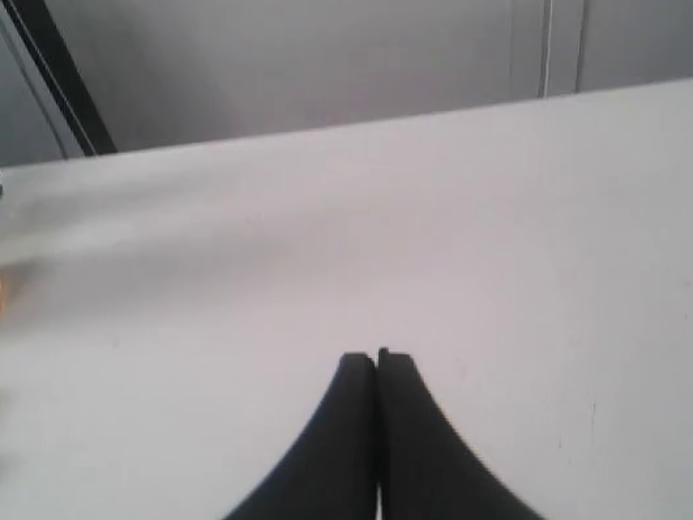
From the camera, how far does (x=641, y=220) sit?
546 millimetres

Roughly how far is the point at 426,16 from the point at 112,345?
0.688 metres

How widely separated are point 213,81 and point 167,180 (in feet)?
1.324

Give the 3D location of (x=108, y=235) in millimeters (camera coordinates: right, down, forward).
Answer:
(-233, -24, 641)

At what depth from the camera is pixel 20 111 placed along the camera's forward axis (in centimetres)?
98.7

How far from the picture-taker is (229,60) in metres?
1.017

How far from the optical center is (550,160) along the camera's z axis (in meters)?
0.625

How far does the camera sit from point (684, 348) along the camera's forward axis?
1.474ft

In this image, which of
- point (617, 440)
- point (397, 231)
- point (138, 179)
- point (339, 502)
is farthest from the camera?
point (138, 179)

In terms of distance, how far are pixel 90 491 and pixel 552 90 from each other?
90.3 cm

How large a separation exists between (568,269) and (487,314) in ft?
0.265

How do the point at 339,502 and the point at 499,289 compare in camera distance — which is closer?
the point at 339,502

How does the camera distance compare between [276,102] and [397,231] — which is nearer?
[397,231]

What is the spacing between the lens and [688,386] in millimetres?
428

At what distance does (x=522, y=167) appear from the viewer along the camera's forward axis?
0.622 metres

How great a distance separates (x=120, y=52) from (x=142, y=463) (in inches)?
29.74

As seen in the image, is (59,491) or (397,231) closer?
(59,491)

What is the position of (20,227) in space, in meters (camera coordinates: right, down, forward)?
(-0.333, -0.033, 0.673)

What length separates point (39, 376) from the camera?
0.520m

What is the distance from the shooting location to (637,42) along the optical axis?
39.04 inches

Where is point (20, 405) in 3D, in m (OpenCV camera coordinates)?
(-0.245, 0.109, 0.502)

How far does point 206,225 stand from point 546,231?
0.319 metres

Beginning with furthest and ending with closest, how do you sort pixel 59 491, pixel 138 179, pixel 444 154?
pixel 138 179 > pixel 444 154 > pixel 59 491
